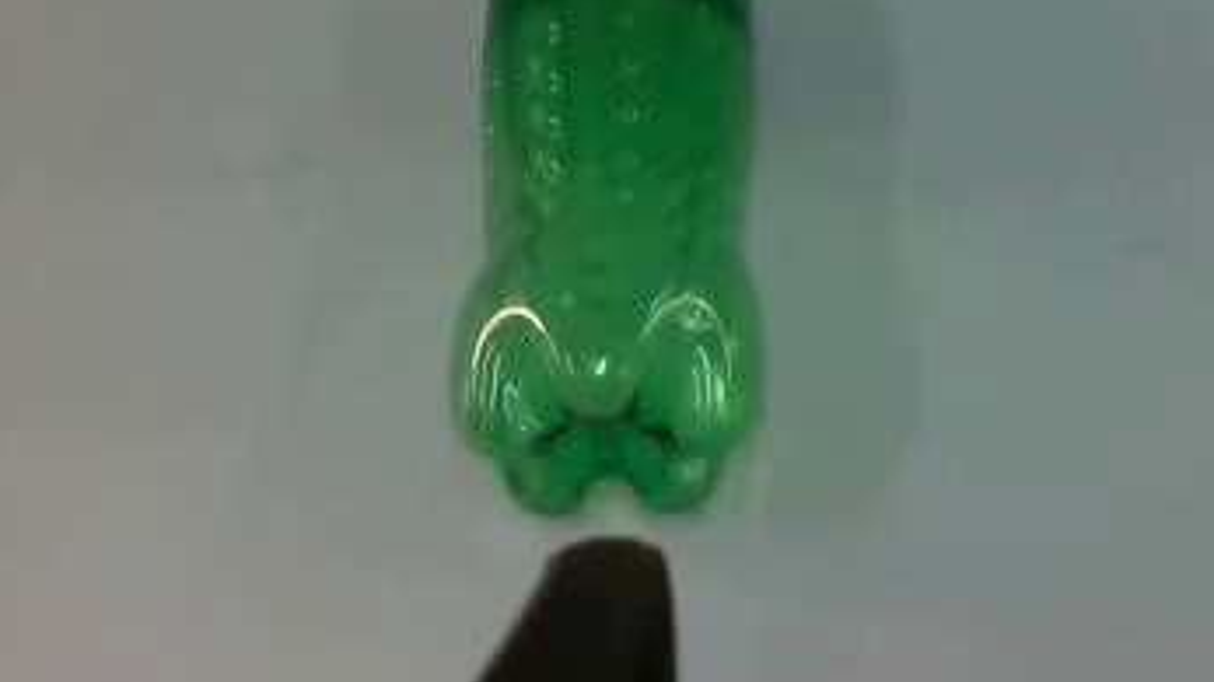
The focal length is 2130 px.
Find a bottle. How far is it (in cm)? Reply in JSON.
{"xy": [607, 337], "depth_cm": 40.7}
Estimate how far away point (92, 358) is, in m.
0.47
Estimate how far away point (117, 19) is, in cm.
53.0
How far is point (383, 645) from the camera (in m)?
0.42
